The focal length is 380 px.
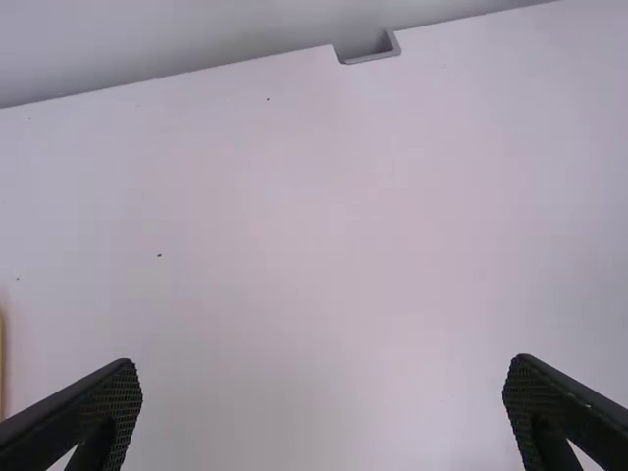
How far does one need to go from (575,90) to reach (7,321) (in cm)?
53.8

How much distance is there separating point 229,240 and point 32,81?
257 millimetres

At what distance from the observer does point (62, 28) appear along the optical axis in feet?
1.073

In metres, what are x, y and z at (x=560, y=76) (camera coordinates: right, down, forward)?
(0.239, -0.164, 0.380)

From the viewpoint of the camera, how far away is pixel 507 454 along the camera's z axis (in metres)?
0.264

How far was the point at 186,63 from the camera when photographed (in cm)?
39.1

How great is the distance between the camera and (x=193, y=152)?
0.341 metres

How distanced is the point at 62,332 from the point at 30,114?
210mm

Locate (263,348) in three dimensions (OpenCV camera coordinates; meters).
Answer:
(-0.044, 0.081, 0.285)

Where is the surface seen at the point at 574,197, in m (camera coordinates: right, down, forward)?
(0.221, -0.037, 0.334)

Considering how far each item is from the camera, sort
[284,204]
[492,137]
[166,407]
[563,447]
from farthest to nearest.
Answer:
[492,137], [284,204], [166,407], [563,447]

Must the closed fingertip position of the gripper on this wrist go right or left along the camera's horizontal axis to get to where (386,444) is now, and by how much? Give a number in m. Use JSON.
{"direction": "right", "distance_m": 0.044}

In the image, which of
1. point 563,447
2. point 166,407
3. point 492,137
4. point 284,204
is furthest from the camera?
point 492,137

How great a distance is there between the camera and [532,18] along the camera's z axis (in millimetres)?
406

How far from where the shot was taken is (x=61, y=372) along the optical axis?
10.86 inches

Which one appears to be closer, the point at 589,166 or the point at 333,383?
the point at 333,383

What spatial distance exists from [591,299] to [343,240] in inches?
7.99

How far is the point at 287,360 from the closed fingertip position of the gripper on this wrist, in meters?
0.197

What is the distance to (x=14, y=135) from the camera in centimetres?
34.3

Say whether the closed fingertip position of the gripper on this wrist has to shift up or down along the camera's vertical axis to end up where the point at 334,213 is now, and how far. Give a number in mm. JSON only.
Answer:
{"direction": "up", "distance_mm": 56}

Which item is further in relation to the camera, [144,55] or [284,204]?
[144,55]

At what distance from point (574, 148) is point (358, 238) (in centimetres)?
22.2

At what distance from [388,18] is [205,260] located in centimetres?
31.7

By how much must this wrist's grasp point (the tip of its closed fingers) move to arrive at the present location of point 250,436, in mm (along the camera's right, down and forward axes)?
(-50, 102, 170)

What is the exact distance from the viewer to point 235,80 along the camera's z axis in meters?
0.369

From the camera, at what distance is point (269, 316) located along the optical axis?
0.962 ft

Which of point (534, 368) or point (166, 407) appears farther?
point (166, 407)
